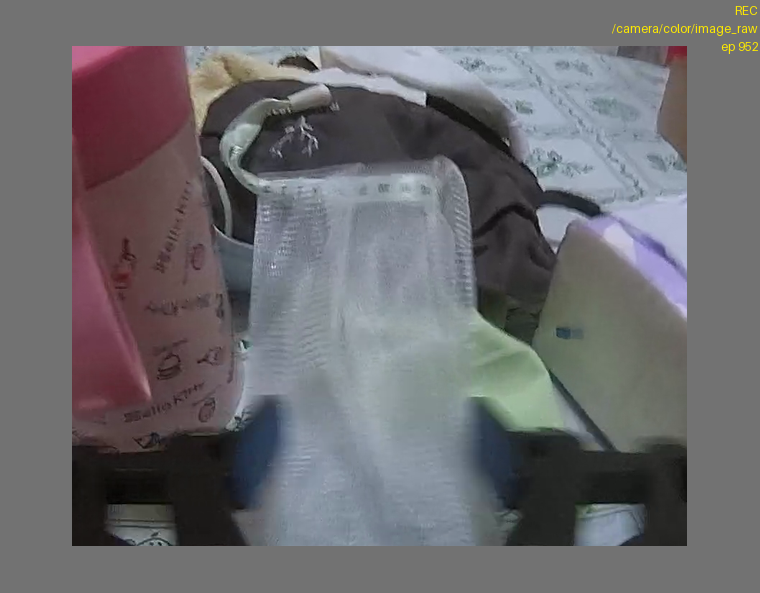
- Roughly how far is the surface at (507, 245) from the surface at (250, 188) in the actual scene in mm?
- 91 millimetres
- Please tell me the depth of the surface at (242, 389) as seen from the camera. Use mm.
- 186 millimetres
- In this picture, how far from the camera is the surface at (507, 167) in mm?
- 242 millimetres
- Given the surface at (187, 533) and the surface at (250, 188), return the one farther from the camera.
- The surface at (250, 188)
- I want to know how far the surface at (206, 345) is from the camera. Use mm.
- 153 millimetres
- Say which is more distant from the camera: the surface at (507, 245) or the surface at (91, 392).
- The surface at (507, 245)
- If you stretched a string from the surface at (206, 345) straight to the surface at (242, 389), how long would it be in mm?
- 38 millimetres
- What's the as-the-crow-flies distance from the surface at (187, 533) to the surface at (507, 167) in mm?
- 217 millimetres
